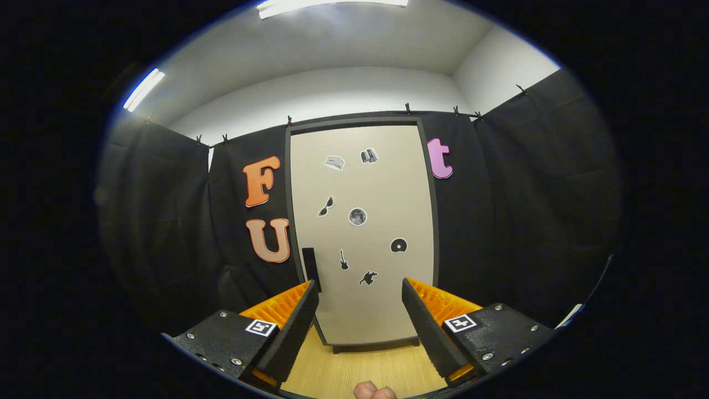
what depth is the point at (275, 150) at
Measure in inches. 38.0 inches
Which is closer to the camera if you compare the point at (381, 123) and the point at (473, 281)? The point at (381, 123)
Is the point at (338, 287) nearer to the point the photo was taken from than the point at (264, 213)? Yes
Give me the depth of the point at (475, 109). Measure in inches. 47.6 inches
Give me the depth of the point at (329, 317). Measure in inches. 17.2 inches
